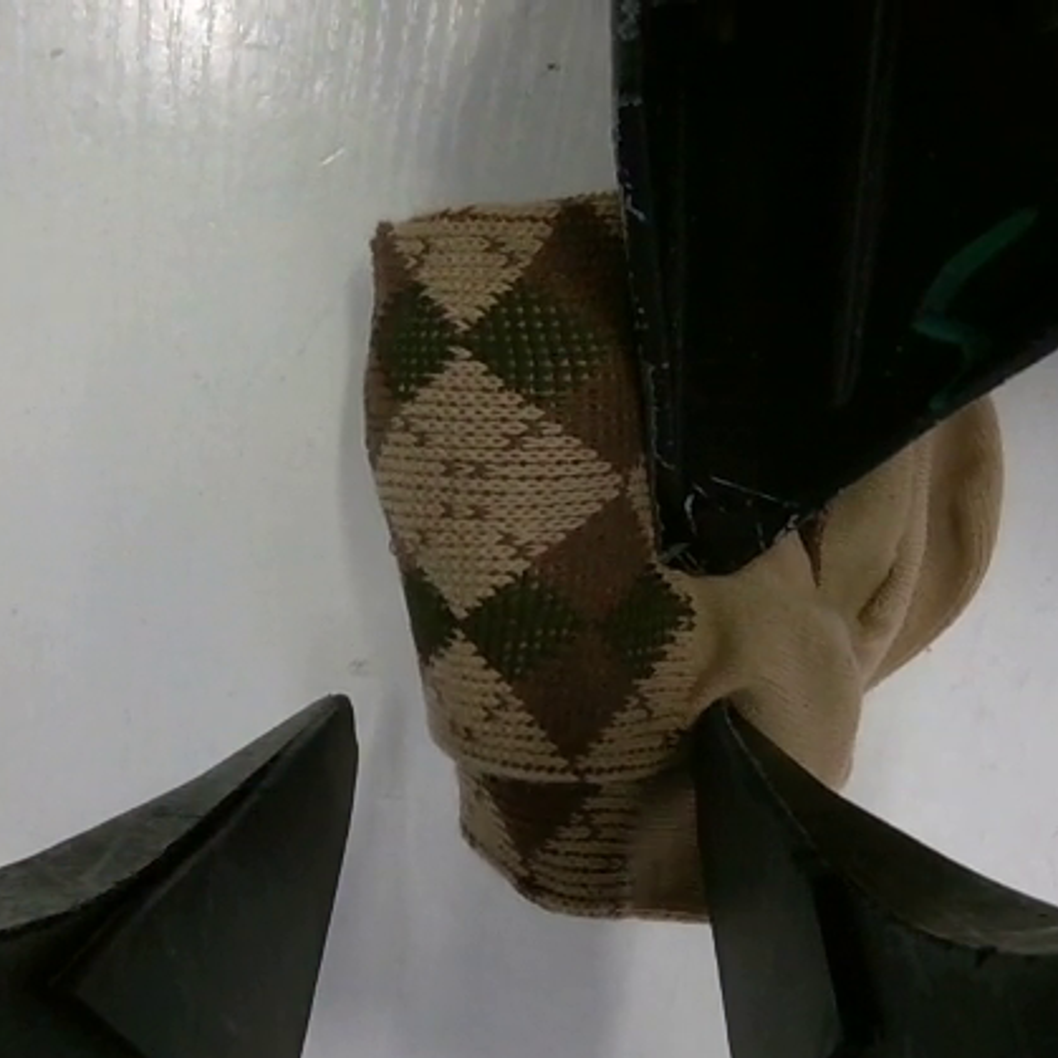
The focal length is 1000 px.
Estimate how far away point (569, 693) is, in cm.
13.6
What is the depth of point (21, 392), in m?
0.156
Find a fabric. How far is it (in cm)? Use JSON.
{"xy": [571, 655], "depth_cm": 13.5}
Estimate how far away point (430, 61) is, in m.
0.149
